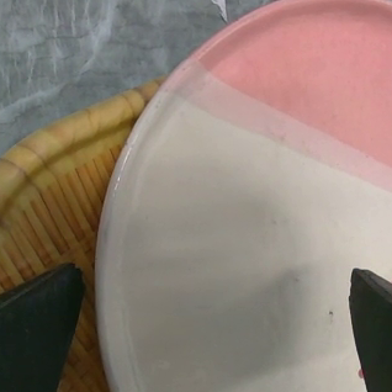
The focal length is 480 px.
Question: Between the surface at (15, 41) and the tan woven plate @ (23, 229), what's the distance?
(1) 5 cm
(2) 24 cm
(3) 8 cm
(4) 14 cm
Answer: 3

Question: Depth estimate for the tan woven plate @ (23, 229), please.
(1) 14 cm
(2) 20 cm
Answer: 1

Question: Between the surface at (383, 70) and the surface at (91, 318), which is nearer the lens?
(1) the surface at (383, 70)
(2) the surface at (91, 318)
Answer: 2

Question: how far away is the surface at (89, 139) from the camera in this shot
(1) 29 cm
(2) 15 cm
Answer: 2

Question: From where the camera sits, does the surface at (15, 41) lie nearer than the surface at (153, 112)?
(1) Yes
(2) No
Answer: 2

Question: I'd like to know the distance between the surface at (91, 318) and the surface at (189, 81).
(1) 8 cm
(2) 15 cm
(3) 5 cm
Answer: 1

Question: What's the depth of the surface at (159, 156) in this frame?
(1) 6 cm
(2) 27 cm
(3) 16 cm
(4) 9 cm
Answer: 3

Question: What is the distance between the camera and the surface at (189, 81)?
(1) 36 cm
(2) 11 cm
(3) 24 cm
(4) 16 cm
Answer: 4

